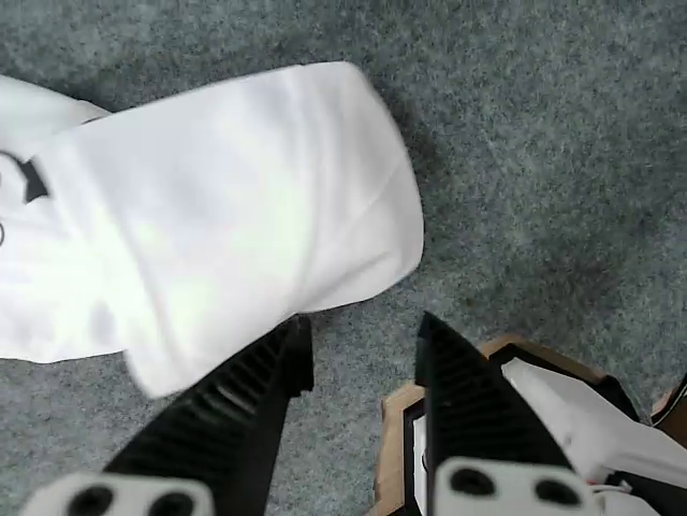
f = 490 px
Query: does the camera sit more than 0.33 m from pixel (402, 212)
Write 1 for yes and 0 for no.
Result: 0
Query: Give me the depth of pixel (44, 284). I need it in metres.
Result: Pixel (44, 284) sits about 0.213 m away.
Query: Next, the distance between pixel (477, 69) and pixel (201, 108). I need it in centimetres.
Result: ~12.5 cm
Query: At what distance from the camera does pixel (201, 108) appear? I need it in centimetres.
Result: Approximately 20.5 cm.
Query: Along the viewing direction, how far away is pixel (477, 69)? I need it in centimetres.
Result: About 22.4 cm from the camera.
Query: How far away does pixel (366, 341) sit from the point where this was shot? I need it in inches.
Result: Maybe 9.7 in.
